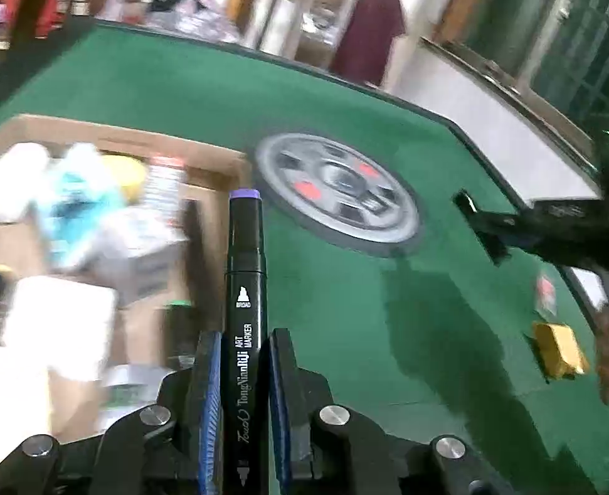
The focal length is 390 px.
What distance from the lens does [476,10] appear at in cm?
167.1

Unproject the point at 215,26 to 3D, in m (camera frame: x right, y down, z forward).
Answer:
(-0.390, -1.067, 1.602)

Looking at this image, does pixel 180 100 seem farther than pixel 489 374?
Yes

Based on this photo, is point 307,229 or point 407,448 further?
point 307,229

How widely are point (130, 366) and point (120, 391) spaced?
0.57 inches

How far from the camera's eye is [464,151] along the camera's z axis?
0.727 m

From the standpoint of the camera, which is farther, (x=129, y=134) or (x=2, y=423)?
(x=129, y=134)

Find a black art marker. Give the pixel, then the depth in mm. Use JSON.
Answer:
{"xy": [243, 384], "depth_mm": 100}

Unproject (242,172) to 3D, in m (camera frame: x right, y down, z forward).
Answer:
(-0.048, -0.059, 0.298)

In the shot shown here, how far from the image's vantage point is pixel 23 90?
324 mm

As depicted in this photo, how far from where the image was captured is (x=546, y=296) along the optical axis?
0.432 m

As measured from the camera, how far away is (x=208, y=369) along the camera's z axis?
0.298ft

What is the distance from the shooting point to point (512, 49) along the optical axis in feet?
4.865

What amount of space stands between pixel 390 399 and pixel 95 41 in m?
0.635

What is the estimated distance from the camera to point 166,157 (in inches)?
10.93

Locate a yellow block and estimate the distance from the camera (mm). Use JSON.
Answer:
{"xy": [559, 349], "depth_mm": 314}

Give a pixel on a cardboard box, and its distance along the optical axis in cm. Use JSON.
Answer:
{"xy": [32, 127], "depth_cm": 24.2}

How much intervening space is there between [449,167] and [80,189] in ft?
1.854

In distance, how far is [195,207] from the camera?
269 mm

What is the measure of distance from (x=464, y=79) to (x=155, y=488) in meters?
1.989
